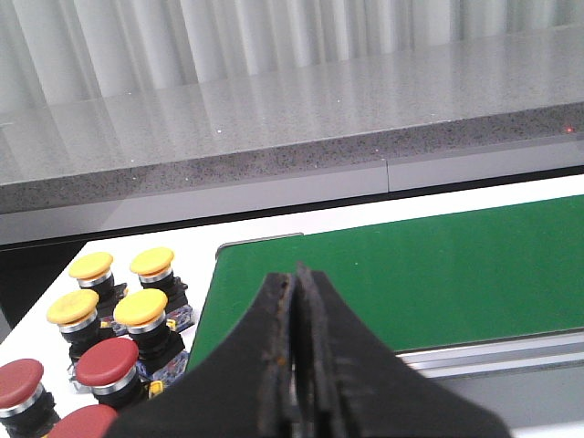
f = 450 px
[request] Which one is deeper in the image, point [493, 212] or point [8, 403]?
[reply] Point [493, 212].
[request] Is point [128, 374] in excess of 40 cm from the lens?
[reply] No.
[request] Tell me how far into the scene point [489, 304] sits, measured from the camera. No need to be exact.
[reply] 28 cm.
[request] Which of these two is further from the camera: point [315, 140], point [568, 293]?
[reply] Point [315, 140].
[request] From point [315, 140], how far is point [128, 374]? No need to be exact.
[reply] 35 cm.
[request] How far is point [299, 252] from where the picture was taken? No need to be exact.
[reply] 37 cm.
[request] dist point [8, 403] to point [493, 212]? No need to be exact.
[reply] 37 cm.
